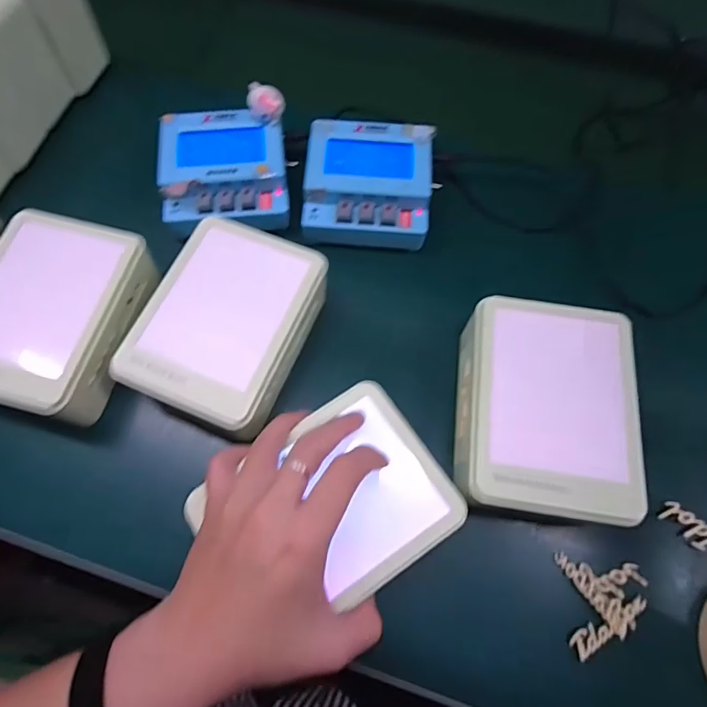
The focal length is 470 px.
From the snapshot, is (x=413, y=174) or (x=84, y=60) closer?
(x=413, y=174)

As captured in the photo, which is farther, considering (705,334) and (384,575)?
(705,334)

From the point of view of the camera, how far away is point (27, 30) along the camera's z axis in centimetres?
37.9

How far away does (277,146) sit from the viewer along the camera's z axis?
0.389 metres

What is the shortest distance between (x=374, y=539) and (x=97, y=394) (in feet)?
0.723

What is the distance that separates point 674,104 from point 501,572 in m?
0.466

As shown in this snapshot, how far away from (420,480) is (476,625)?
0.169 m

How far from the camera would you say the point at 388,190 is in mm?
372

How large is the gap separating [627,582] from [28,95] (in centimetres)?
60.9

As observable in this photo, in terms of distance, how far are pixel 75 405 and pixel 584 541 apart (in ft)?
1.230

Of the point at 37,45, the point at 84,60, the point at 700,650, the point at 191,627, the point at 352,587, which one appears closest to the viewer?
the point at 191,627

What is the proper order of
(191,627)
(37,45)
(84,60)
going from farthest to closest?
(84,60)
(37,45)
(191,627)

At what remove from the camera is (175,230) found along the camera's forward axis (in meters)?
0.375

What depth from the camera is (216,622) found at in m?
0.216

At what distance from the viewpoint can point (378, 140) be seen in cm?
39.4

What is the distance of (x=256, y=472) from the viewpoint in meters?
0.252

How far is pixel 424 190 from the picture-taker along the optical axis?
0.373 m

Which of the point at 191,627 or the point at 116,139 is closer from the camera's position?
the point at 191,627

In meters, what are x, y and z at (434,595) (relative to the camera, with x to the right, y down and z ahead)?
(0.067, 0.201, 0.390)

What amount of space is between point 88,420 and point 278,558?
0.197 metres

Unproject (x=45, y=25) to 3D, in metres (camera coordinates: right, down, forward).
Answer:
(-0.269, -0.286, 0.391)

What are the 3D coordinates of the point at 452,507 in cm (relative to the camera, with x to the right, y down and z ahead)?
(5.7, 9.0, 27.6)

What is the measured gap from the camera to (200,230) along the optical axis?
1.116ft
